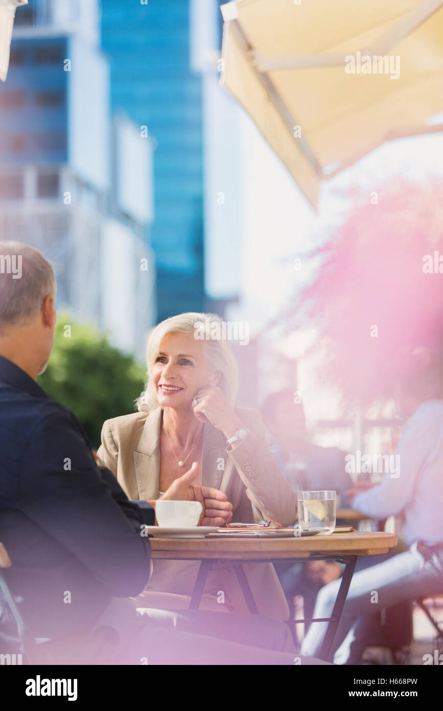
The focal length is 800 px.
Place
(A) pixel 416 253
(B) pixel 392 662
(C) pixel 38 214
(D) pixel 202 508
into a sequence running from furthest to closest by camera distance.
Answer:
(C) pixel 38 214, (A) pixel 416 253, (B) pixel 392 662, (D) pixel 202 508

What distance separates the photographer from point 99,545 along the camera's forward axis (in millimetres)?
1455

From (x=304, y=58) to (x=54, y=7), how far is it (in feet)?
185

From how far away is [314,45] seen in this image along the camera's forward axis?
313 centimetres

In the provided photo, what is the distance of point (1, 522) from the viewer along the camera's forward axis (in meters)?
1.47

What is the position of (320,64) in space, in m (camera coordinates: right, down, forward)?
(0.39, -1.13, 3.10)

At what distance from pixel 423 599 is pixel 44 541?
2.09 meters

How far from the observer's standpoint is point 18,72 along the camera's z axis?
176ft

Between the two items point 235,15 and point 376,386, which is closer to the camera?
point 235,15

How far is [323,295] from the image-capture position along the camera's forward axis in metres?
4.48

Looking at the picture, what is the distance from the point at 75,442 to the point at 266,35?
2.03 metres

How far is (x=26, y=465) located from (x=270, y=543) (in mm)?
685

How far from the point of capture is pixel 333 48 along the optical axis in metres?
3.18

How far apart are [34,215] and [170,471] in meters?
51.3

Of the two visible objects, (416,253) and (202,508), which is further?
(416,253)

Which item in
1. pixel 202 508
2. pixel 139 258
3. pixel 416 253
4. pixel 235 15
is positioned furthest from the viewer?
pixel 139 258

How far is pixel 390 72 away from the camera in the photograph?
133 inches

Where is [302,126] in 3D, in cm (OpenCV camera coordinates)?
(37, -106, 367)

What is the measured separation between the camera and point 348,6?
114 inches

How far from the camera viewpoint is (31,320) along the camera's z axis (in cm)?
165

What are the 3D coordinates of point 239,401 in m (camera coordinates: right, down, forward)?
(0.07, 0.18, 3.04)

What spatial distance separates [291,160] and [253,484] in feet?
5.27
